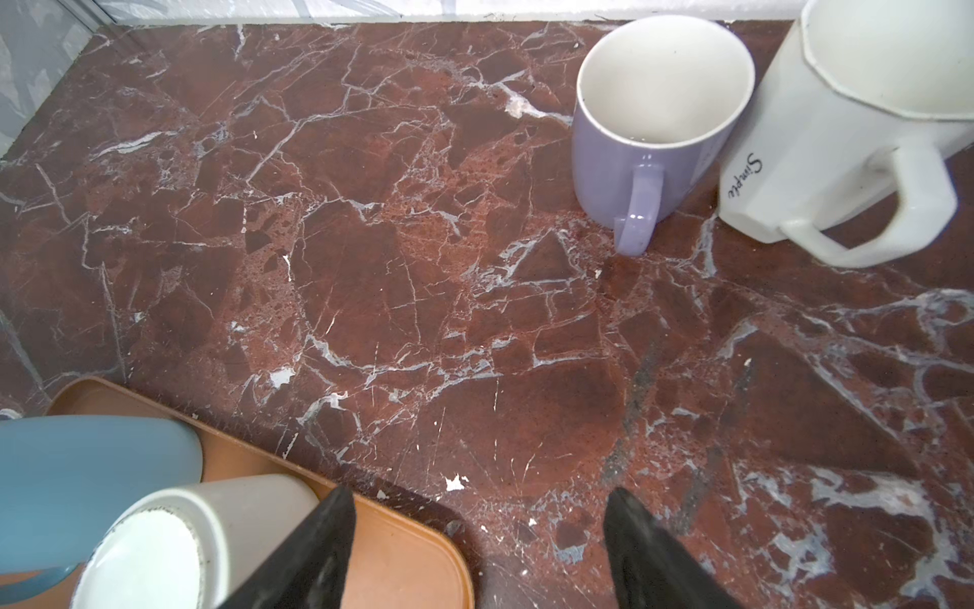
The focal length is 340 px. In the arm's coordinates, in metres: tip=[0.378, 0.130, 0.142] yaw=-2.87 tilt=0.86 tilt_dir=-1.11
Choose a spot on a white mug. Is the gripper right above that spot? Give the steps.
White mug: pixel (854, 123)
Going straight down, the gripper lands at: (515, 474)
Offset right in the image: about 0.151 m
Offset up in the image: about 0.126 m
Image right, in the arm's axes = (cos(yaw), sin(yaw)) = (cos(-2.87), sin(-2.87)) = (-0.963, -0.268)
Image up, in the arm's axes = (-sin(yaw), cos(yaw)) = (0.268, -0.963)
Move = offset right * image right + offset up * image up = 0.151 * (-0.963, -0.268) + 0.126 * (0.268, -0.963) = (-0.112, -0.162) m
New position = tip + move = (0.378, 0.130) + (-0.112, -0.162) = (0.266, -0.032) m
Distance to move = sqrt((-0.112)^2 + (-0.162)^2) = 0.197 m
Lined up (within 0.02 m)? 0.197 >= 0.02, so no
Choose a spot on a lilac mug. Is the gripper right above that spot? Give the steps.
Lilac mug: pixel (664, 85)
Going straight down, the gripper lands at: (515, 474)
Offset right in the image: about 0.113 m
Offset up in the image: about 0.218 m
Image right, in the arm's axes = (cos(yaw), sin(yaw)) = (cos(-2.87), sin(-2.87)) = (-0.963, -0.268)
Image up, in the arm's axes = (-sin(yaw), cos(yaw)) = (0.268, -0.963)
Move = offset right * image right + offset up * image up = 0.113 * (-0.963, -0.268) + 0.218 * (0.268, -0.963) = (-0.050, -0.240) m
New position = tip + move = (0.378, 0.130) + (-0.050, -0.240) = (0.328, -0.110) m
Distance to move = sqrt((-0.050)^2 + (-0.240)^2) = 0.245 m
Lined up (within 0.02 m)? 0.245 >= 0.02, so no
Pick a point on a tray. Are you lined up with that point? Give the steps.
Tray: pixel (407, 567)
Going straight down, the gripper lands at: (515, 474)
Offset right in the image: about -0.067 m
Offset up in the image: about -0.049 m
Image right, in the arm's axes = (cos(yaw), sin(yaw)) = (cos(-2.87), sin(-2.87)) = (-0.963, -0.268)
Image up, in the arm's axes = (-sin(yaw), cos(yaw)) = (0.268, -0.963)
Move = offset right * image right + offset up * image up = -0.067 * (-0.963, -0.268) + (-0.049) * (0.268, -0.963) = (0.051, 0.065) m
New position = tip + move = (0.378, 0.130) + (0.051, 0.065) = (0.429, 0.195) m
Distance to move = sqrt(0.051^2 + 0.065^2) = 0.083 m
Lined up (within 0.02 m)? 0.083 >= 0.02, so no
